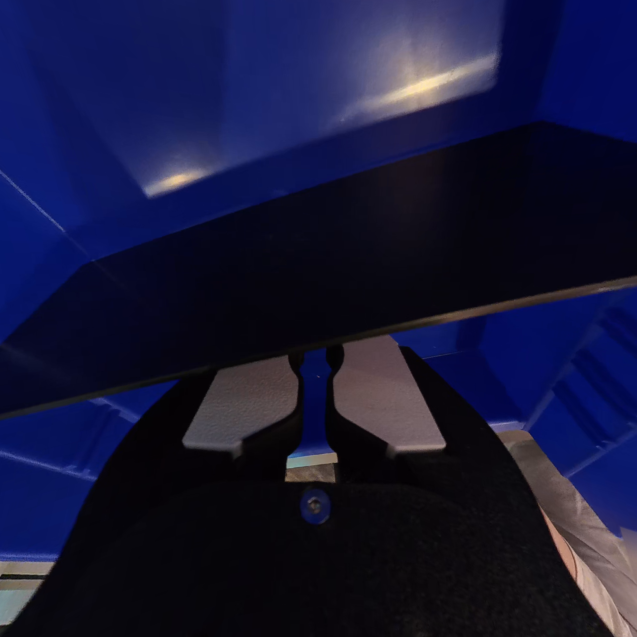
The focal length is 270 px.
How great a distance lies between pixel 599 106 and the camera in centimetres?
7.0

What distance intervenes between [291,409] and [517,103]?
0.117 m

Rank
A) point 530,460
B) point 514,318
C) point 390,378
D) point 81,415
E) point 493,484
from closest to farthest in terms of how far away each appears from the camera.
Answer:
point 493,484 < point 390,378 < point 81,415 < point 514,318 < point 530,460

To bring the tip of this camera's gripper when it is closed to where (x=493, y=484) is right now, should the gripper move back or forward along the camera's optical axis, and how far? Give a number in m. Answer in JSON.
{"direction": "back", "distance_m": 0.087}

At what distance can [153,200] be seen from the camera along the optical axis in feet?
0.339

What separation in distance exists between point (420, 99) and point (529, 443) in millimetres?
506

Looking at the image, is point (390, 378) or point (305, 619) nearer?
point (305, 619)

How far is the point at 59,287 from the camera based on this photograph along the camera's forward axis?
0.104 metres

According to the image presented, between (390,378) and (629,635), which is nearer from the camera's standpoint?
(390,378)

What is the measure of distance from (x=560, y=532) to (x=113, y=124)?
532mm

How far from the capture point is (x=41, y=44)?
0.073 m

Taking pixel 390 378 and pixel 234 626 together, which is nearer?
pixel 234 626

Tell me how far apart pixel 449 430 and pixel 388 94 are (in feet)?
0.327

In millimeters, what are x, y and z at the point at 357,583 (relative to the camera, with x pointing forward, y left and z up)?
(41, -6, -40)

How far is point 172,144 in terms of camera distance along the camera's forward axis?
91mm

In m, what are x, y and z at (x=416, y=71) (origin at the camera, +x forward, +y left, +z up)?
(0.079, -0.029, 0.073)

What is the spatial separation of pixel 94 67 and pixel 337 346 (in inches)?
4.42

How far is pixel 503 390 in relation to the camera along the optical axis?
0.161 metres

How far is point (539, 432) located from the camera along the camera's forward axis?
5.55 inches

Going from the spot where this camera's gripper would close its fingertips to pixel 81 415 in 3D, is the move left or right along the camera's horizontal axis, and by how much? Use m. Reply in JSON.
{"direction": "left", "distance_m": 0.095}

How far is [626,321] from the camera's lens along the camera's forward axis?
8.1 cm

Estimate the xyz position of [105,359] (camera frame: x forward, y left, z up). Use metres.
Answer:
(0.062, 0.049, -0.009)

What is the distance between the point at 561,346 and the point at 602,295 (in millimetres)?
32

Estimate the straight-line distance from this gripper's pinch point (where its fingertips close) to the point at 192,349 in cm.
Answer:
9.4

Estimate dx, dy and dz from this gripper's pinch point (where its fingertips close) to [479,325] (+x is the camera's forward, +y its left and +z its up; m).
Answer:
(0.018, -0.099, -0.012)

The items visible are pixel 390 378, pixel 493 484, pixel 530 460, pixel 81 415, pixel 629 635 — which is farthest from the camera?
pixel 530 460

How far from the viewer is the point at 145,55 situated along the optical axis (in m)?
0.075
